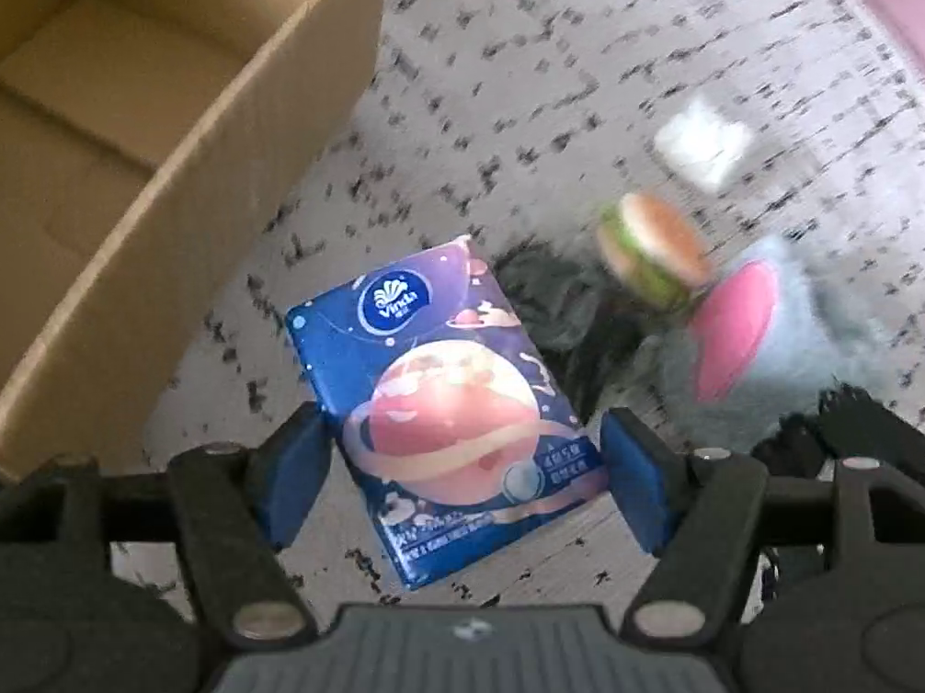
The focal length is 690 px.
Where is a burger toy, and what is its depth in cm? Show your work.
Location: (653, 246)
Edges: (612, 205), (694, 298)
Size in the image = sqrt((694 - 612)^2 + (298 - 205)^2) = 124 px
True size: about 4.6 cm
Distance = focal length * true size / size in the image = 690 * 4.6 / 124 = 25.6 cm
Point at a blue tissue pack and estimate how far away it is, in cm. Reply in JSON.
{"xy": [451, 412], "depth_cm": 12.9}
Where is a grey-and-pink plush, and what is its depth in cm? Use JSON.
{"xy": [772, 343], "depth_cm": 20.5}
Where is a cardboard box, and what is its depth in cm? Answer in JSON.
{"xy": [257, 104], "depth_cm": 16.2}
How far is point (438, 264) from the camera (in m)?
0.15
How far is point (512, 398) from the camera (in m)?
0.13
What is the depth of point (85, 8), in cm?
25.4
